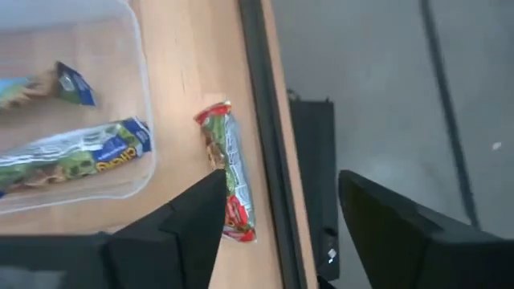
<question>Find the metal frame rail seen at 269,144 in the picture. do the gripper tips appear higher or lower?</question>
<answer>The gripper tips are lower in the picture.</answer>
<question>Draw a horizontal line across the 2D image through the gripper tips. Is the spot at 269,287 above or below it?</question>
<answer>The spot at 269,287 appears below the gripper tips in the 2D image.</answer>
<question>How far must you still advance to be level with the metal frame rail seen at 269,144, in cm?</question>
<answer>13.8cm or so.</answer>
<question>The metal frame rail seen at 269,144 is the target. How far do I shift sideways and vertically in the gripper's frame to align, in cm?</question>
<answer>Go 0.1cm to the right and 3.4cm down.</answer>
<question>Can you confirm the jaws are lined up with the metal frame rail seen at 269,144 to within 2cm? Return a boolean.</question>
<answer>False</answer>
